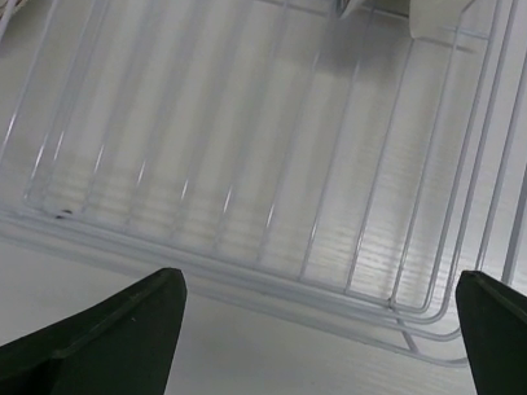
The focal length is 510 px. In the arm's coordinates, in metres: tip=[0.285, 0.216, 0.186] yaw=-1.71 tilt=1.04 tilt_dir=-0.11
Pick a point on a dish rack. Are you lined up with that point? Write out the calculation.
Dish rack: at (179, 109)
Going straight down, the gripper lands at: (331, 295)
Gap right in the image ≈ -0.107 m
Gap up in the image ≈ 0.131 m
Image right, in the arm's axes = (cos(yaw), sin(yaw)) = (cos(-1.71), sin(-1.71)) = (-0.139, -0.990)
Image up, in the arm's axes = (-sin(yaw), cos(yaw)) = (0.990, -0.139)
Move = gap right × image right + gap up × image up = -0.107 × (-0.139, -0.990) + 0.131 × (0.990, -0.139) = (0.145, 0.088) m
New position = tip + move = (0.285, 0.216) + (0.145, 0.088) = (0.430, 0.304) m
Distance to move = √(0.145² + 0.088²) = 0.170 m
Lined up (within 0.02 m)? 0.170 ≥ 0.02, so no
